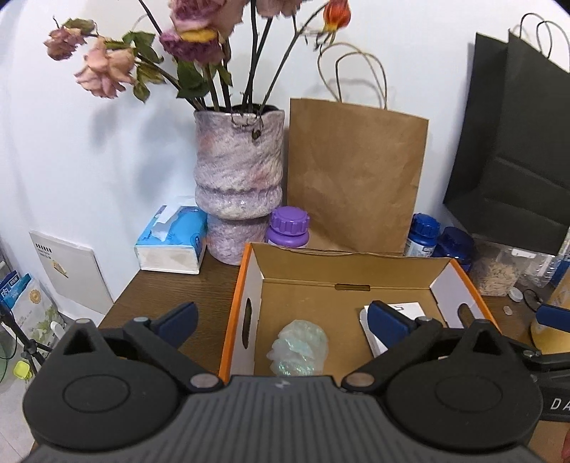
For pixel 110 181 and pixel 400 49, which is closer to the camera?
pixel 400 49

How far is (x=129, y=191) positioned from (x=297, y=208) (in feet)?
1.270

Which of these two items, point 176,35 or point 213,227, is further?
point 213,227

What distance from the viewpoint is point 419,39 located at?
283 millimetres

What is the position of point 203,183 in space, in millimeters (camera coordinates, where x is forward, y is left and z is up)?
(340, 106, 72)

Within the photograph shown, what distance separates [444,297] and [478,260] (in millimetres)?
128

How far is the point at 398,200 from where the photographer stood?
360 mm

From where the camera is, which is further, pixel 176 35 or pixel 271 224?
pixel 271 224

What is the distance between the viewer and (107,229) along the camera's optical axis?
1.924 feet

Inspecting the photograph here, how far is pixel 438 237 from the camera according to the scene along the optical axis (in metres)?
0.436

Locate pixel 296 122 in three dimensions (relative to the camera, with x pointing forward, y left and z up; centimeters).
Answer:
(35.0, -1.9, 16.3)

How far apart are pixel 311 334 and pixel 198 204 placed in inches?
9.31

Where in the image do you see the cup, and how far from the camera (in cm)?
[299, 347], 24.3 cm

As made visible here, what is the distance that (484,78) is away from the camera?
25.4 centimetres

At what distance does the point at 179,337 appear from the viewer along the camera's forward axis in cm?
11.1

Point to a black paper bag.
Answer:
[516, 142]

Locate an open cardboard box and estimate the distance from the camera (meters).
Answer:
(352, 274), 0.384 meters

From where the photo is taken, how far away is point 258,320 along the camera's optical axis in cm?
33.0

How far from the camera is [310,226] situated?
421mm

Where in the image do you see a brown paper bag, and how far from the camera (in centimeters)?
(356, 171), 35.1 centimeters

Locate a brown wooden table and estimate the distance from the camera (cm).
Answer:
(171,285), 37.1 cm

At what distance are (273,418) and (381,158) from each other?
0.349 m
